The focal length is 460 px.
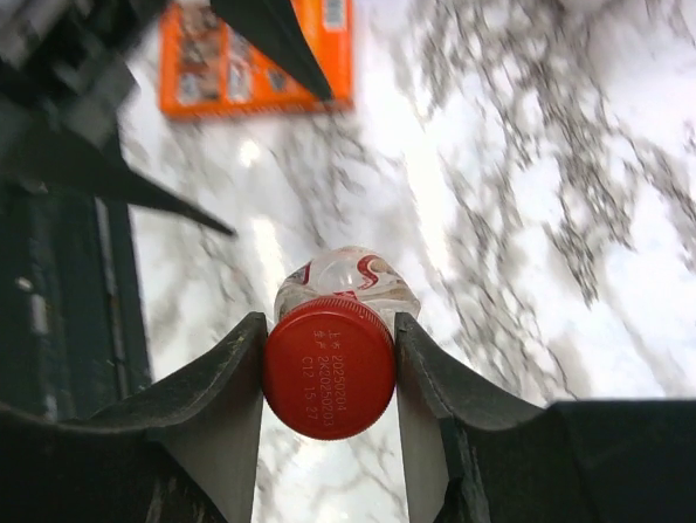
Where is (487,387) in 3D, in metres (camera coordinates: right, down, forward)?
(0.026, 0.024, 0.085)

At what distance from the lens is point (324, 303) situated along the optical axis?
13.2 centimetres

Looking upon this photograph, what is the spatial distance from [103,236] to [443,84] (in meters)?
0.341

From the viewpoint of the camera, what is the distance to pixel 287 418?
0.131 m

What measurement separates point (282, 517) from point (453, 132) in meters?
0.355

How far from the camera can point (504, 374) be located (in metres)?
0.367

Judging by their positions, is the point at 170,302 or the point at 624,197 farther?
the point at 170,302

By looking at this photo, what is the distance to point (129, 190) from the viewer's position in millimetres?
184

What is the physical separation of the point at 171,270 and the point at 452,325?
0.828 feet

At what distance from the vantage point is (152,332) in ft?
1.354

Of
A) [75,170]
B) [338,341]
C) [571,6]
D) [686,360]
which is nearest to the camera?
[338,341]

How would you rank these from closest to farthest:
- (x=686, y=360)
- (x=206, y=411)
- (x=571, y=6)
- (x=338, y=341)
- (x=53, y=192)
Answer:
1. (x=206, y=411)
2. (x=338, y=341)
3. (x=686, y=360)
4. (x=571, y=6)
5. (x=53, y=192)

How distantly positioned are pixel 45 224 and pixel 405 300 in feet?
1.285

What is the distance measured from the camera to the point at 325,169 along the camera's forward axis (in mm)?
404

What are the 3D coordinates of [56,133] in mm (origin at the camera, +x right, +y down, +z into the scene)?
(-95, -42, 149)

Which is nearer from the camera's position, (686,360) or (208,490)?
(208,490)

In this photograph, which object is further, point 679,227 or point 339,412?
point 679,227

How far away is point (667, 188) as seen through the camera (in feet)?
1.188

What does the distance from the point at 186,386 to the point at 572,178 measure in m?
0.368

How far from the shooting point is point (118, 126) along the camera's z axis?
1.435ft

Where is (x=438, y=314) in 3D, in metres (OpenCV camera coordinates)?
(0.074, 0.043, 0.378)

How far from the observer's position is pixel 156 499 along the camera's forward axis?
6.4 centimetres

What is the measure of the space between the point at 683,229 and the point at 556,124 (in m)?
0.130
